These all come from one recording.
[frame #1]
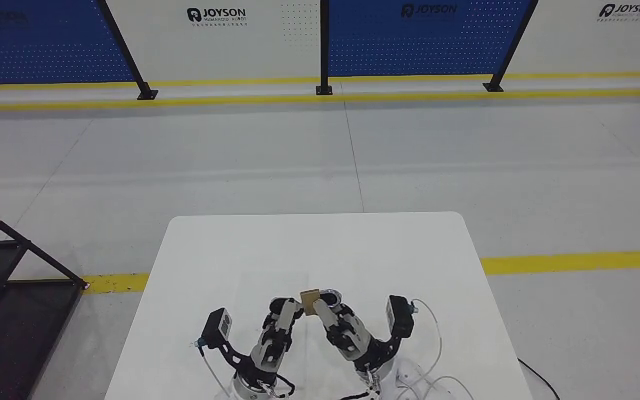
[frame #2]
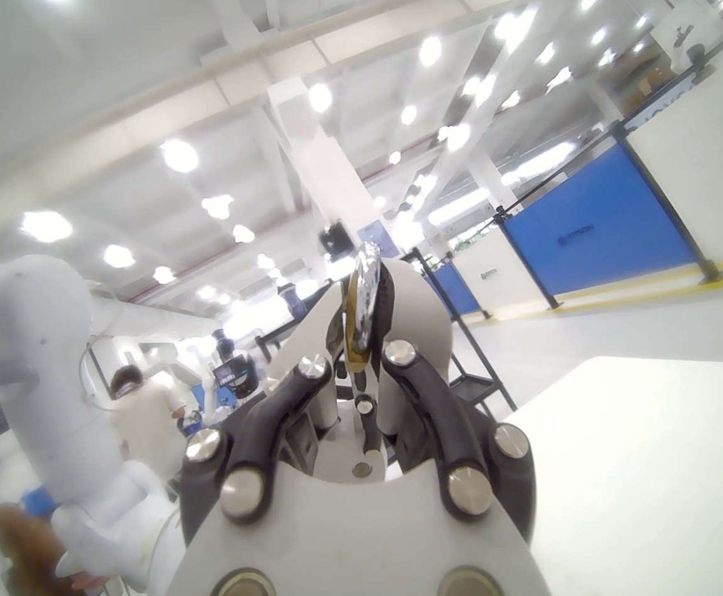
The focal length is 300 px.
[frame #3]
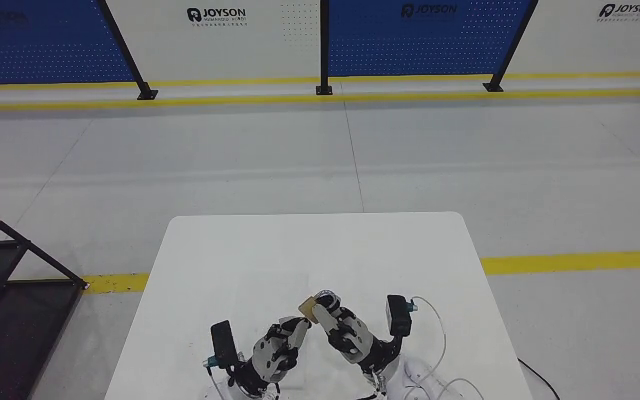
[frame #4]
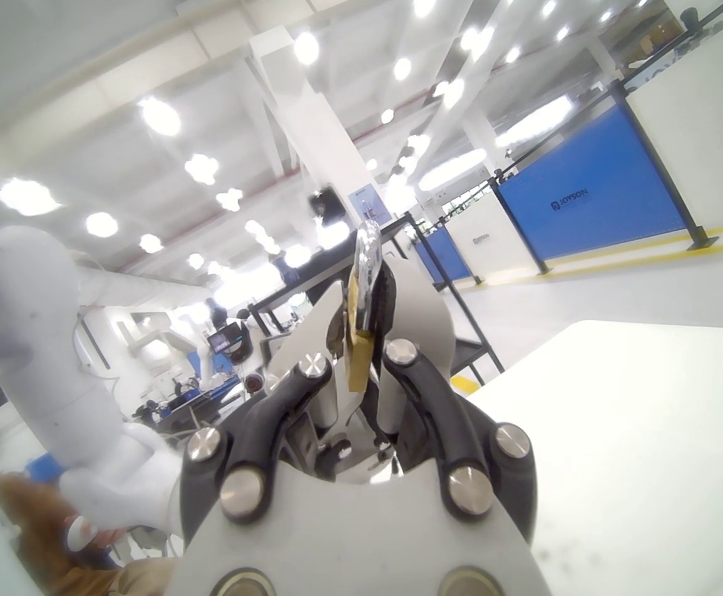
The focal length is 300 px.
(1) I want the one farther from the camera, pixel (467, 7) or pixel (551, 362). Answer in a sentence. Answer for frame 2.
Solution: Pixel (467, 7) is the farther one.
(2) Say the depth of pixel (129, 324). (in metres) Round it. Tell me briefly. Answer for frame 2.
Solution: About 5.1m from the camera.
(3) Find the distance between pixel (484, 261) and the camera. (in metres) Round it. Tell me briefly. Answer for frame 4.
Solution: Depth: 4.1m.
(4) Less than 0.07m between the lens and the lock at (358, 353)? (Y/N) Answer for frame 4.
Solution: N
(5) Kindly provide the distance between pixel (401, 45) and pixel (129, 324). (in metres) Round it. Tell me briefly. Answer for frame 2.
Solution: roughly 5.8m
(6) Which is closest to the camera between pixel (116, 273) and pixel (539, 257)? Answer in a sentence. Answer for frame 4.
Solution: Pixel (539, 257) is closest.
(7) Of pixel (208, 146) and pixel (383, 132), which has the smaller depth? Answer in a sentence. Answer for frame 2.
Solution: Pixel (208, 146) is the nearer one.
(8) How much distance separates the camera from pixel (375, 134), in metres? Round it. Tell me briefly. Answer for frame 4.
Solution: Around 5.3m.
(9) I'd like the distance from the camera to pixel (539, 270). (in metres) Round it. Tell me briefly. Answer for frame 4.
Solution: About 3.2m.
